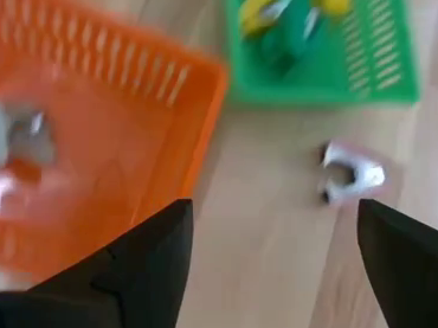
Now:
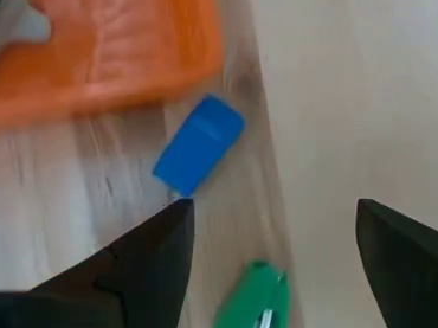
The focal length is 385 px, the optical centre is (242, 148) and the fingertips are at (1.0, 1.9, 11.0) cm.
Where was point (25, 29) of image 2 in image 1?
[33, 152]
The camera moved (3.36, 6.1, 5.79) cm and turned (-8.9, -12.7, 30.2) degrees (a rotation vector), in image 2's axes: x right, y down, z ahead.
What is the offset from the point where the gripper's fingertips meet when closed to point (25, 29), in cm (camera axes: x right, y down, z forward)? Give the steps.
Same point in image 1: (33, 152)
Lens distortion: small
Without the rotation = (33, 152) rotated by (8.9, 12.7, -30.2) degrees = (143, 171)
Disparity in y = 171 - 29 = 142 px
Pixels from centre = 171 - 148 = 23 px
Depth = (focal length * move down - pixels from centre * move ahead) / disparity = (385 * 6.1 - 23 * 5.79) / 142 = (2348.5 - 133.17) / 142 = 2215.33 / 142 = 15.6 cm
Right of the camera = (x - centre x) * depth / focal length = (25 - 242) * 15.6 / 385 = -8.8 cm
Down from the camera = (y - centre y) * depth / focal length = (29 - 148) * 15.6 / 385 = -4.8 cm
Offset = (right, down, depth) - fingertips = (-8.8, -4.8, 15.6) - (1.0, 1.9, 11.0) = (-9.8, -6.7, 4.6) cm
Would the fingertips close on that exact spot? no
